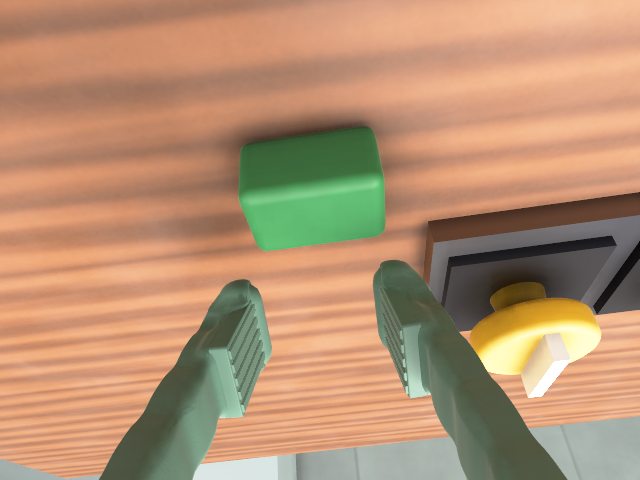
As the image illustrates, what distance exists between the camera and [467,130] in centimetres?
15.7

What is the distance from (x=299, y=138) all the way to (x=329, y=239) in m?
0.034

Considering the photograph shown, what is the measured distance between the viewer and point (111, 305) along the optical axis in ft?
0.760

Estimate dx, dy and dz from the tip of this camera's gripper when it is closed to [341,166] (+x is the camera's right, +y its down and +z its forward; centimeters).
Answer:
(0.6, -4.8, -3.5)

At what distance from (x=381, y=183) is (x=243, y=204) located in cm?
4.1

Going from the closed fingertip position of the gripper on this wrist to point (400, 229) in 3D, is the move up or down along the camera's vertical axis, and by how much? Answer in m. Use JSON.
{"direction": "up", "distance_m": 0.031}

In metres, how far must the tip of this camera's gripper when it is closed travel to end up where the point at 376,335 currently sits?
0.117

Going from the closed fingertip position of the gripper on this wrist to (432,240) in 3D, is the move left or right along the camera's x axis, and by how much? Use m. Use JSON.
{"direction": "right", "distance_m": 0.045}

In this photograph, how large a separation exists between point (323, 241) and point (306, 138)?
34 mm

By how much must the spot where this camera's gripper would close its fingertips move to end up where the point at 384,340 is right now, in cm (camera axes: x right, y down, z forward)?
(2.3, 0.9, -0.6)

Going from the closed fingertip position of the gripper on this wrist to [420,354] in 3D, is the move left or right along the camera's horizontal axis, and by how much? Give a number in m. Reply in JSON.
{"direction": "right", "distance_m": 0.028}

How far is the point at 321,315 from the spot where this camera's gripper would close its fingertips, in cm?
8.3

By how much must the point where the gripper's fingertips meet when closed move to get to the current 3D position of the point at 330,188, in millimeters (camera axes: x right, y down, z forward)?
(3, -41, -37)

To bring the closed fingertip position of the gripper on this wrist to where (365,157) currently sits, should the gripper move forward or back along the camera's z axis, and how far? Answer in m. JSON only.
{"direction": "back", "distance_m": 0.034}

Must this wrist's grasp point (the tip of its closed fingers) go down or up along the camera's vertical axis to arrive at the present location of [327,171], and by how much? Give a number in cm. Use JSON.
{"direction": "up", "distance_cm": 4.7}

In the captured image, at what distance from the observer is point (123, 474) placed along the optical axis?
0.324 feet

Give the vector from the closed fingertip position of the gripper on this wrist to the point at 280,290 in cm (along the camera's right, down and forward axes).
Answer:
(-2.0, -0.2, 5.7)

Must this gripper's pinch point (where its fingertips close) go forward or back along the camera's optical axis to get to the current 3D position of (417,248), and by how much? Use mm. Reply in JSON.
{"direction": "forward", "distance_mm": 37}

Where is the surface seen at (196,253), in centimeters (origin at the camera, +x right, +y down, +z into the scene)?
(-5.2, 0.6, 20.2)

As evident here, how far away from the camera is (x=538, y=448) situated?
89 millimetres
